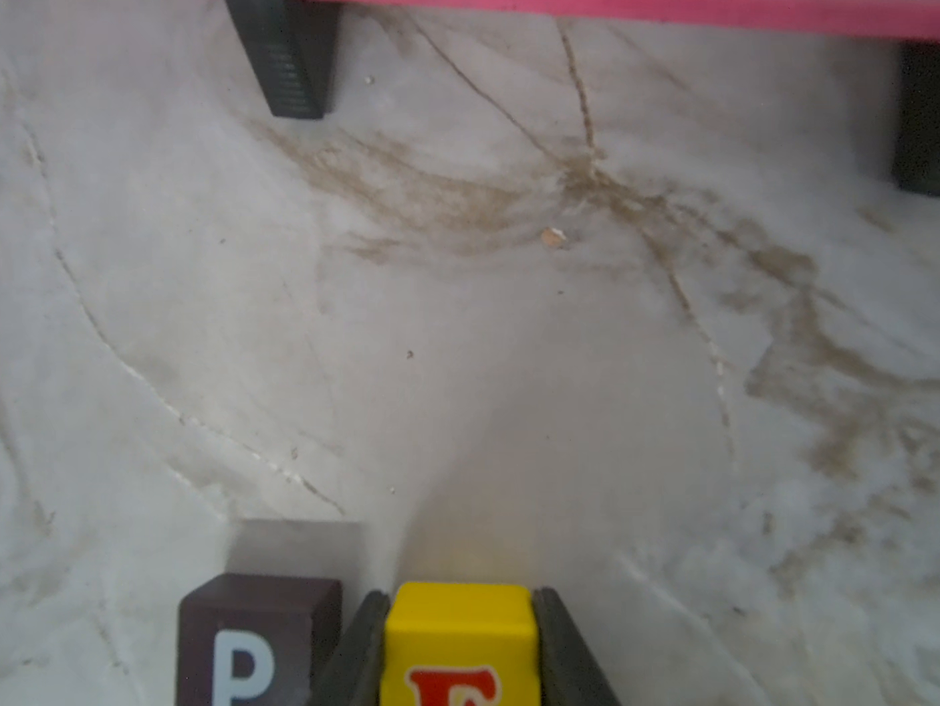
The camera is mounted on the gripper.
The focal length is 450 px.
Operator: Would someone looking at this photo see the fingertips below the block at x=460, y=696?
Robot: no
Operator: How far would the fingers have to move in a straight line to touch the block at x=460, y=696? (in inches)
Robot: approx. 0.7 inches
